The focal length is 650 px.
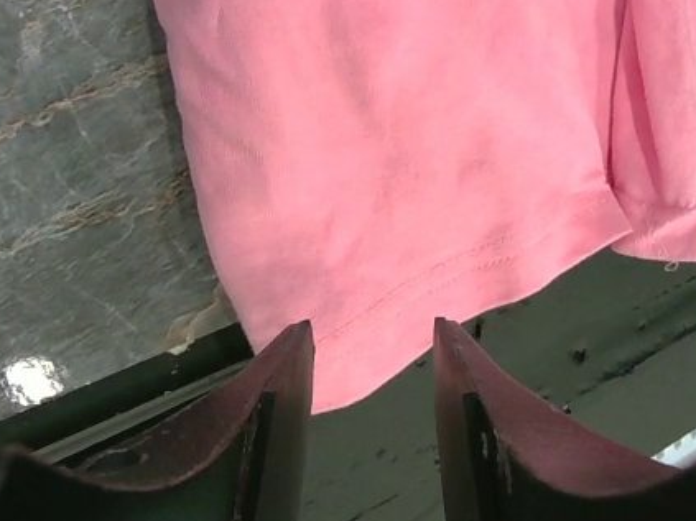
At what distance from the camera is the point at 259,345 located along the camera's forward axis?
0.181 meters

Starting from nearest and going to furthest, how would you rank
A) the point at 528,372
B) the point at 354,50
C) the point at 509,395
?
the point at 509,395 → the point at 354,50 → the point at 528,372

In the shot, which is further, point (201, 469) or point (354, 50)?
point (354, 50)

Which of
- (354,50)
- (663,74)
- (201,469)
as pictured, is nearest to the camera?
(201,469)

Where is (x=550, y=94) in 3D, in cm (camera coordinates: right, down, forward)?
(6.2, -5.1, 19.4)

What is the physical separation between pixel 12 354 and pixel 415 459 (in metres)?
0.133

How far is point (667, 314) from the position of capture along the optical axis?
0.259m

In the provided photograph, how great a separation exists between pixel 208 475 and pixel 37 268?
0.117 m

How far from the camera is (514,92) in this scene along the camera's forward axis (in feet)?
0.628

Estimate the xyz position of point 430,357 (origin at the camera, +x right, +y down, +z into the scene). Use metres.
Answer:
(0.028, 0.033, 0.219)

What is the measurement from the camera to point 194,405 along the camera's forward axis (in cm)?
9.8

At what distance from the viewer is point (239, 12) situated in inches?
5.97

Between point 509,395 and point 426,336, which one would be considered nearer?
point 509,395

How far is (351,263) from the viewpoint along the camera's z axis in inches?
7.37

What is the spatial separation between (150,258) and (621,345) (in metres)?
0.183

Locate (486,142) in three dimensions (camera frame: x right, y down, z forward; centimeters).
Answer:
(4.2, -3.6, 19.4)

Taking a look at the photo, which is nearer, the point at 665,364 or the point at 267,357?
the point at 267,357

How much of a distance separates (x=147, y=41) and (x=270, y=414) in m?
0.107

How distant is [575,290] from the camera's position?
23.7 centimetres

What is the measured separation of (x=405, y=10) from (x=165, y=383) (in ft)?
0.406

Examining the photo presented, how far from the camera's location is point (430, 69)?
183 millimetres

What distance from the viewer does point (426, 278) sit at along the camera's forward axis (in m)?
0.198

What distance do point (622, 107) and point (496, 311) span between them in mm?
81
